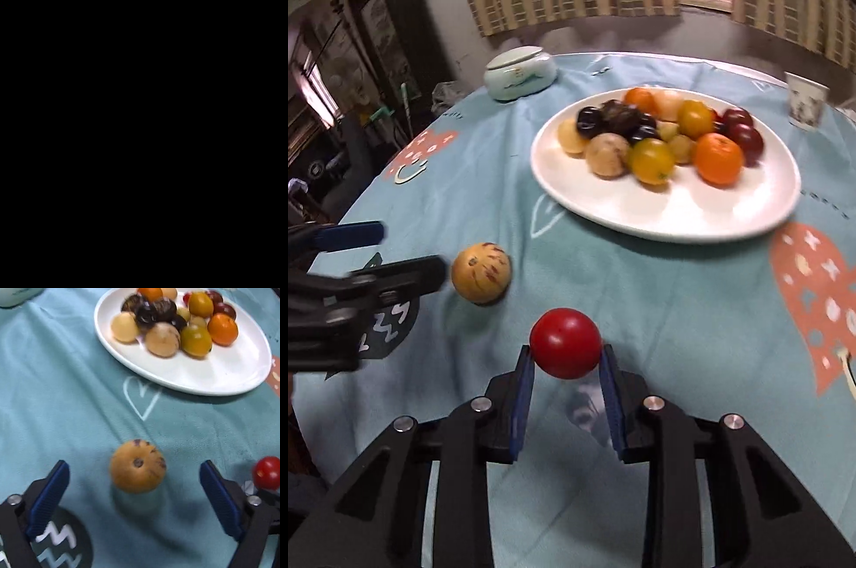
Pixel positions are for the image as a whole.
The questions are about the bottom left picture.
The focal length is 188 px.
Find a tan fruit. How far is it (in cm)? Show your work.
Position in the image: (137, 471)
Endpoints: (110, 471), (165, 462)
Apparent span = sqrt((165 - 110)^2 + (471 - 462)^2) = 56 px
Real span ≈ 4.4 cm
Distance from the camera = focal length * real span / apparent span = 188 * 4.4 / 56 = 14.8 cm
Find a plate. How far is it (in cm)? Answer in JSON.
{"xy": [225, 376], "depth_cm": 20.9}
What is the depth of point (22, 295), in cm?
26.8
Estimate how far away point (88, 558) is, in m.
0.120
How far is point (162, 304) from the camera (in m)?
0.198
